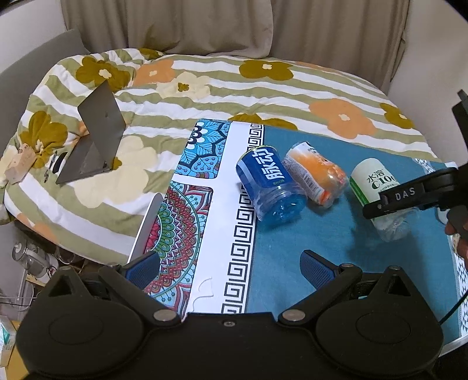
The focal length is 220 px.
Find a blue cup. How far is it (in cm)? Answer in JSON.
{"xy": [269, 184], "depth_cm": 24.2}
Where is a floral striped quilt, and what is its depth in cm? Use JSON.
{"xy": [205, 82], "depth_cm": 87.9}
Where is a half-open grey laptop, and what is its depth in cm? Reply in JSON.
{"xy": [96, 134], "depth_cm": 49.8}
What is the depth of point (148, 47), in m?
1.129
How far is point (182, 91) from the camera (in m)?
0.840
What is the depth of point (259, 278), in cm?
24.1
